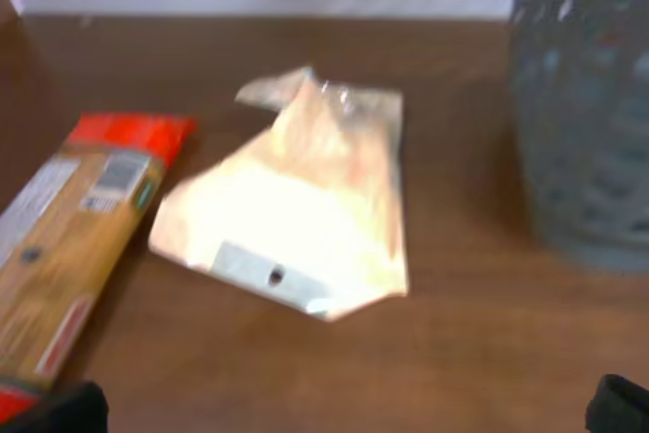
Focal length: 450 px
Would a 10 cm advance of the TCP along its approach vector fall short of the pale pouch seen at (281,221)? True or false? True
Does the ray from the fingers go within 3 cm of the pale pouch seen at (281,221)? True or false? False
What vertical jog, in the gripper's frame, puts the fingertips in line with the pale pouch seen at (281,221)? Down: 2.4 cm
